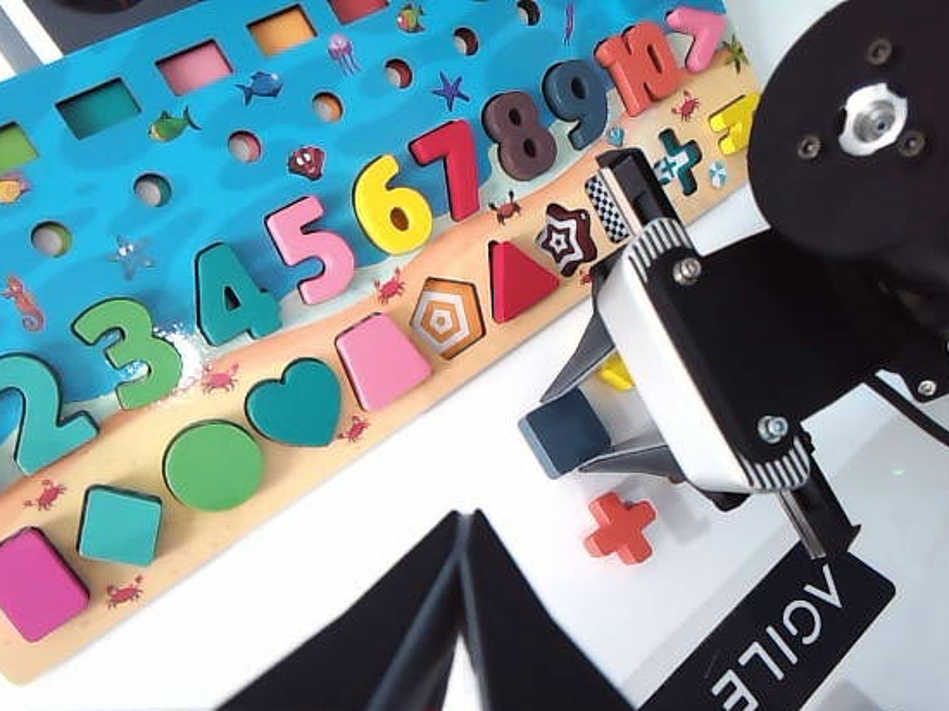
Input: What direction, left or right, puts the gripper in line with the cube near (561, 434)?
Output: right
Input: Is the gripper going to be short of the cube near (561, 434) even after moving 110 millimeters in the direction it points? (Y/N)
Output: Y
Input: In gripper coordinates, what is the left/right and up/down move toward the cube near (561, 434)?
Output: right by 23 millimeters, then down by 86 millimeters
